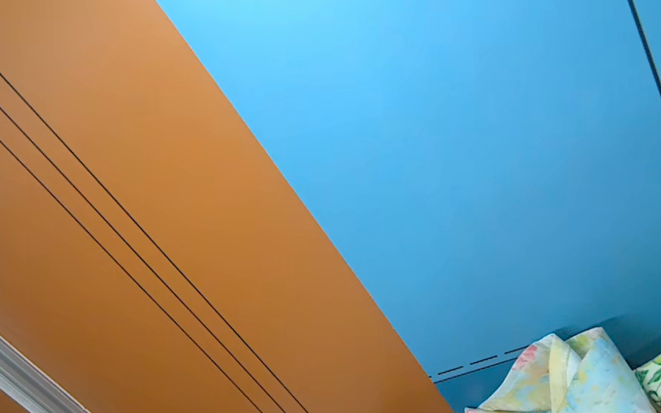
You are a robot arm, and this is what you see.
1. Depth reading at point x=504, y=230 in centimetres? Round it. Just the number.
50
2. Distance from point x=61, y=295 to point x=106, y=141 in centimetres? Round it. Just the number.
27
3. Is point x=315, y=6 farther from the camera than point x=206, y=256? (yes/no)
no
4. Please compute the straight-line distance between point x=543, y=336 and point x=206, y=256. In centimetres, please. Round it. Just the number.
41
5. Tell me the distance from the viewpoint to point x=106, y=141. In centimetres, please. Round it. Just the number.
57
6. Camera-to-point x=543, y=336 range in centimetres? Round it. Just the number.
54
